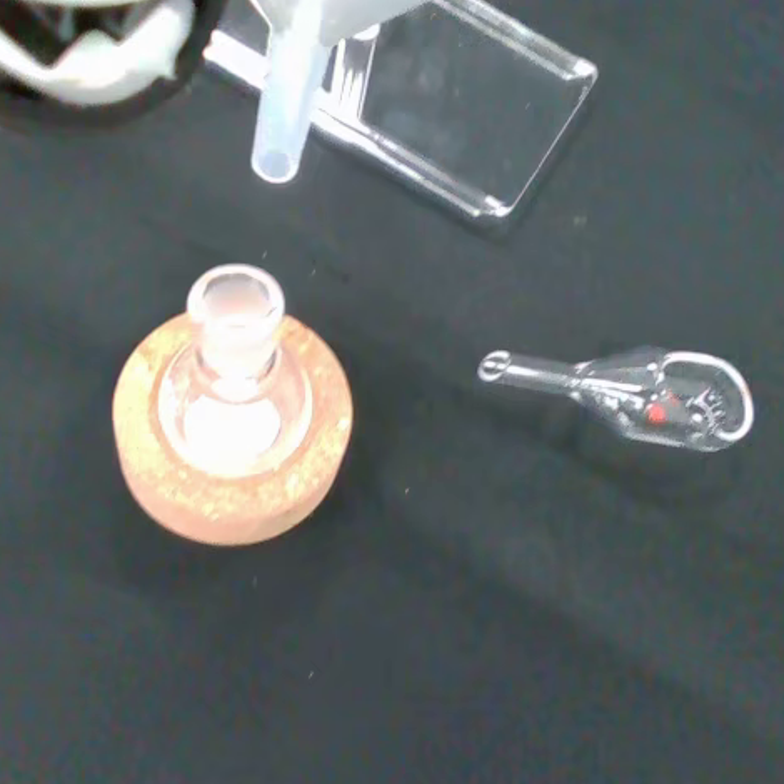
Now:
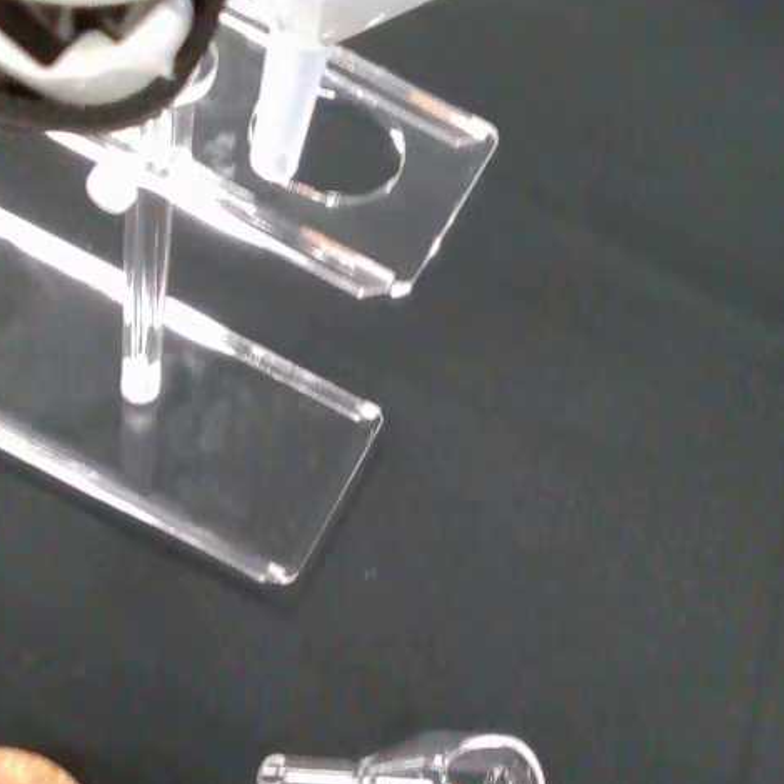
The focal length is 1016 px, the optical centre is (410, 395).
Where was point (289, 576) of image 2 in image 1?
[503, 210]
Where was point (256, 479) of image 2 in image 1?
[470, 122]
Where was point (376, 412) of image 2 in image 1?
[589, 70]
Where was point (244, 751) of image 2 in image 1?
[462, 354]
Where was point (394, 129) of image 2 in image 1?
out of view
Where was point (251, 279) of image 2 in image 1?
out of view
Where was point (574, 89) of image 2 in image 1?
out of view
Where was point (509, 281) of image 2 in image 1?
out of view
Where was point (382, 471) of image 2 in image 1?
[593, 125]
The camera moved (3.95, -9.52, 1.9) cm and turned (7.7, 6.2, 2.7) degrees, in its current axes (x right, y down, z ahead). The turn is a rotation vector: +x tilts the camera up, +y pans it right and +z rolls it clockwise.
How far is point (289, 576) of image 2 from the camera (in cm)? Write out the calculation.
In image 1: (503, 210)
Lens distortion: small
Corrected for the turn = (503, 210) rotated by (-7.7, -6.2, -2.7) degrees = (387, 347)
Disparity in y = 347 - 576 = -229 px
Pixels from centre = 347 - 395 = -48 px
Depth = (focal length * move down - pixels from centre * move ahead) / disparity = (1016 * (-9.52) - (-48) * 1.9) / (-229) = (-9672.32 - (-91.2)) / (-229) = -9581.12 / (-229) = 41.8 cm
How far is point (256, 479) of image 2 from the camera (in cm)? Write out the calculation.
In image 1: (470, 122)
Lens distortion: small
Corrected for the turn = (470, 122) rotated by (-7.7, -6.2, -2.7) degrees = (350, 264)
Disparity in y = 264 - 479 = -215 px
Pixels from centre = 264 - 395 = -131 px
Depth = (focal length * move down - pixels from centre * move ahead) / disparity = (1016 * (-9.52) - (-131) * 1.9) / (-215) = (-9672.32 - (-248.9)) / (-215) = -9423.42 / (-215) = 43.8 cm
